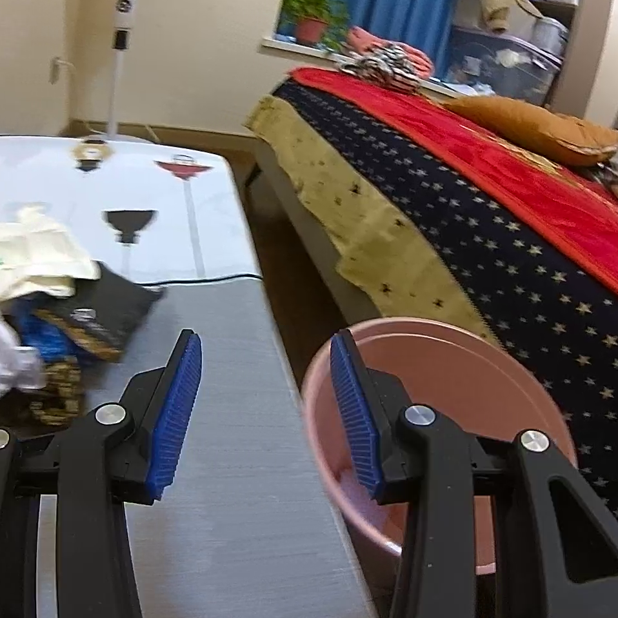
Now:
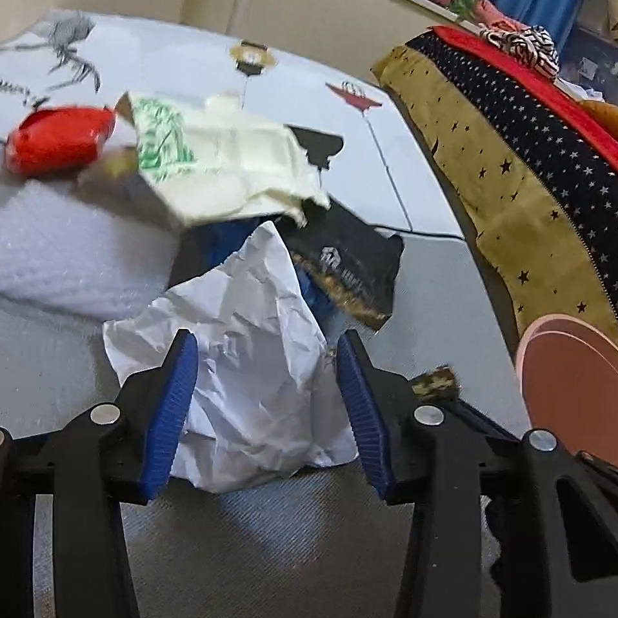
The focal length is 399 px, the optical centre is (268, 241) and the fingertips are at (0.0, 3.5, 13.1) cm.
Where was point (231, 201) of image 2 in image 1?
[3, 290]
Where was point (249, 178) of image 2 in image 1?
[20, 271]
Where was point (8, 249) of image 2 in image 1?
out of view
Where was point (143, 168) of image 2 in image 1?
out of view
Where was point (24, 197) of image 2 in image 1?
out of view
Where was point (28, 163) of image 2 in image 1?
out of view
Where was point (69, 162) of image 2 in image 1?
out of view
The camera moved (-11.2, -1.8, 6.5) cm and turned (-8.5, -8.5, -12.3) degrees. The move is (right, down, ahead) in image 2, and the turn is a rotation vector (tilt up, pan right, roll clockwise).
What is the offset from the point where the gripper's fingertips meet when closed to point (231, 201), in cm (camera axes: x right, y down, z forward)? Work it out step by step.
Same point in image 1: (3, 290)
Lens distortion: too large to triangulate
Depth ≈ 15.5 cm
Right of the camera = (x - centre x) × depth / focal length = (231 - 268) × 15.5 / 399 = -1.4 cm
Down from the camera = (y - centre y) × depth / focal length = (201 - 241) × 15.5 / 399 = -1.6 cm
Offset = (right, down, depth) - fingertips = (-1.4, -1.6, 15.5) - (0.0, 3.5, 13.1) = (-1.4, -5.1, 2.4) cm
Between the fingers? no
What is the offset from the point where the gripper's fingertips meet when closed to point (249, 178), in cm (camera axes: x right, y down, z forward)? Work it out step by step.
Same point in image 1: (20, 271)
Lens distortion: too large to triangulate
Depth ≈ 17.8 cm
Right of the camera = (x - centre x) × depth / focal length = (249 - 268) × 17.8 / 399 = -0.8 cm
Down from the camera = (y - centre y) × depth / focal length = (178 - 241) × 17.8 / 399 = -2.8 cm
Offset = (right, down, depth) - fingertips = (-0.8, -2.8, 17.8) - (0.0, 3.5, 13.1) = (-0.8, -6.3, 4.7) cm
Between the fingers? no
